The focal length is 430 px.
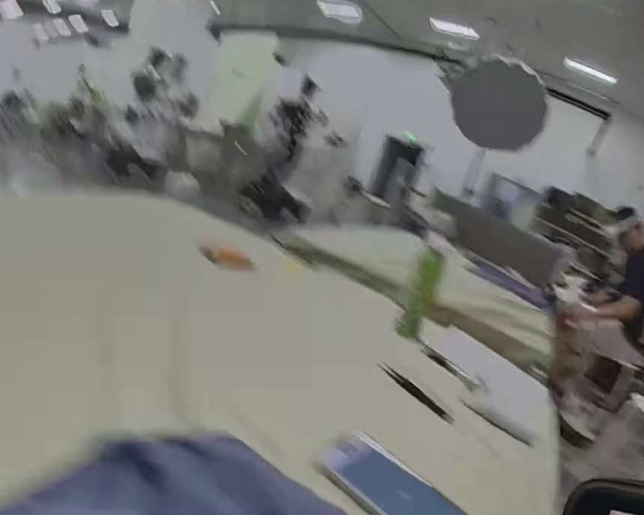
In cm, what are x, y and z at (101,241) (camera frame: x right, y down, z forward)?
(-40.2, -4.6, 72.3)

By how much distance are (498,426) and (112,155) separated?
4.95 m

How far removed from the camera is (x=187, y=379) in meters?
0.41

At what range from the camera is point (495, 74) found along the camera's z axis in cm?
320.2

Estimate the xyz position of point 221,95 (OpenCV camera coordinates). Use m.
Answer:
(-1.295, -2.272, 5.598)

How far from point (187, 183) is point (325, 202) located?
162.8 centimetres

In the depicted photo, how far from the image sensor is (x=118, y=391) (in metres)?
0.35

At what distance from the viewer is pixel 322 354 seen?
0.56 m

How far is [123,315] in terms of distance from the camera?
49.2cm

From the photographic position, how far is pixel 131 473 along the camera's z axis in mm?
249

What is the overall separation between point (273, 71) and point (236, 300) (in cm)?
513.6

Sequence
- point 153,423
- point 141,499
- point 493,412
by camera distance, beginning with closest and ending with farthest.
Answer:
point 141,499 → point 153,423 → point 493,412

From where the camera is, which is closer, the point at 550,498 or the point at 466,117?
the point at 550,498

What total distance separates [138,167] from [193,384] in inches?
192.09

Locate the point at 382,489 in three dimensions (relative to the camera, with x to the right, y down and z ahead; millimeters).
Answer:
(58, 198, 333)

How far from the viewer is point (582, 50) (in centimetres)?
595.5

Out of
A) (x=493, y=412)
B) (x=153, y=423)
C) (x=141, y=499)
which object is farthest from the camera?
(x=493, y=412)

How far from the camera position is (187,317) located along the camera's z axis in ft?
1.77

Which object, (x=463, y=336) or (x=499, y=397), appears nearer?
(x=499, y=397)

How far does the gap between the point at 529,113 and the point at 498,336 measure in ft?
8.40

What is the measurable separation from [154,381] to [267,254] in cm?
57.6

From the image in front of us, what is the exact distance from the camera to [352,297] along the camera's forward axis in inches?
33.26

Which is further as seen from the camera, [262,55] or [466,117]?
[262,55]
